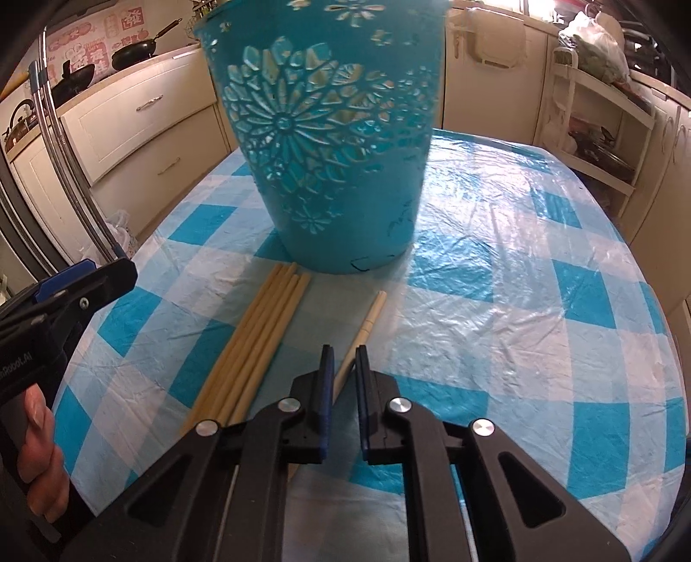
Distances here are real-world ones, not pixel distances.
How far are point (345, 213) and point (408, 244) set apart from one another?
0.06 meters

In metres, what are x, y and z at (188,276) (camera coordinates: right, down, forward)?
(-0.121, -0.011, 0.180)

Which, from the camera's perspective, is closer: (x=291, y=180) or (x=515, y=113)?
(x=291, y=180)

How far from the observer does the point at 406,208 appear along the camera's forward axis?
5.56 inches

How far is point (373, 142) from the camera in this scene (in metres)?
0.10

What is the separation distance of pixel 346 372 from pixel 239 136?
12.9 cm

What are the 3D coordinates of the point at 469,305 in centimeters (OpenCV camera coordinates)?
(7.3, 0.9, 14.4)

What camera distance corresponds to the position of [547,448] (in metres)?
0.08

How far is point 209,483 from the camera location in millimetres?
49

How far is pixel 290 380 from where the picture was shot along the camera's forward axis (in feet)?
0.41

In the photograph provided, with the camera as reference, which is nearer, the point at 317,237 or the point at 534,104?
the point at 317,237

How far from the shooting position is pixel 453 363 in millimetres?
123

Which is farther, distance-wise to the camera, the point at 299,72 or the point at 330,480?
the point at 330,480

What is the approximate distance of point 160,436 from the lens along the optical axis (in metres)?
0.10

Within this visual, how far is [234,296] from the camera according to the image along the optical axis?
0.16 meters

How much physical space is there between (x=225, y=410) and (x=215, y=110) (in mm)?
1479

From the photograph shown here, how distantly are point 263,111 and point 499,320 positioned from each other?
15.9 cm

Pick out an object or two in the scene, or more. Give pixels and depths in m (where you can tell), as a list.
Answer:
- single chopstick (367, 324): 0.143 m
- white shelf rack (605, 130)
